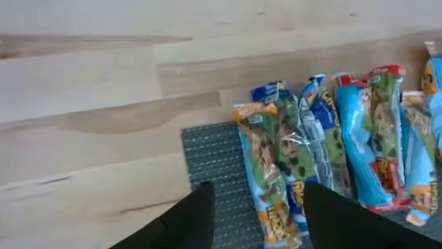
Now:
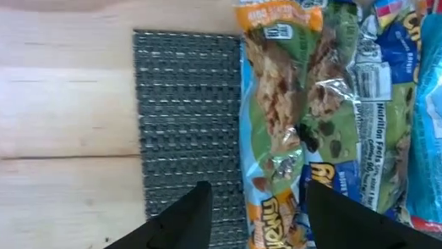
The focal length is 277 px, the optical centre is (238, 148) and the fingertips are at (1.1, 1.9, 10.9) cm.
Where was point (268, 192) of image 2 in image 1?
[269, 202]
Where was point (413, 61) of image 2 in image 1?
[332, 116]
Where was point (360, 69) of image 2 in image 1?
[305, 125]
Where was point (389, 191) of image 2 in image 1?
[341, 190]
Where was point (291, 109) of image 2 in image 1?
[270, 155]
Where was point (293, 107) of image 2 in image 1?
[271, 154]
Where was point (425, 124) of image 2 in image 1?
[352, 147]
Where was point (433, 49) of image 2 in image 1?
[343, 106]
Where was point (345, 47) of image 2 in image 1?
[292, 117]
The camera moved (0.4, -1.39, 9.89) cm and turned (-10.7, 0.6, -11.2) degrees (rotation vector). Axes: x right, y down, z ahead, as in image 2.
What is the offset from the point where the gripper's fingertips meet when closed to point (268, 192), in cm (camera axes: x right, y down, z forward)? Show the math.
Same point in image 1: (269, 202)
Lens distortion: small
Corrected for the turn = (269, 202) rotated by (10.7, -0.6, 11.2) degrees = (260, 154)
Disparity in y = 154 - 192 = -38 px
Pixels from centre = 154 - 148 = 6 px
Depth = (focal length * move down - pixels from centre * move ahead) / disparity = (277 * (-1.39) - 6 * 9.89) / (-38) = (-385.03 - 59.34) / (-38) = -444.37 / (-38) = 11.7 cm
Right of the camera = (x - centre x) * depth / focal length = (268 - 238) * 11.7 / 277 = 1.3 cm
Down from the camera = (y - centre y) * depth / focal length = (192 - 148) * 11.7 / 277 = 1.9 cm
Offset = (right, down, depth) - fingertips = (1.3, 1.9, 11.7) - (1.1, 1.9, 10.9) = (0.2, 0.0, 0.8) cm
Is that point where the fingertips would close? maybe
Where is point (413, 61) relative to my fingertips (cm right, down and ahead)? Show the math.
Same point in image 1: (332, 116)
Lens distortion: small
Corrected for the turn = (332, 116) rotated by (10.7, -0.6, 11.2) degrees = (342, 82)
Disparity in x = 342 - 413 = -71 px
Pixels from centre = 342 - 238 = 104 px
Depth = (focal length * move right - pixels from centre * move ahead) / disparity = (277 * 0.4 - 104 * 9.89) / (-71) = (110.8 - 1028.56) / (-71) = -917.76 / (-71) = 12.9 cm
Right of the camera ~ 8.3 cm
Down from the camera ~ -4.1 cm
Offset = (right, down, depth) - fingertips = (8.3, -4.1, 12.9) - (1.1, 1.9, 10.9) = (7.2, -6.0, 2.0) cm
Is that point where the fingertips would close? no
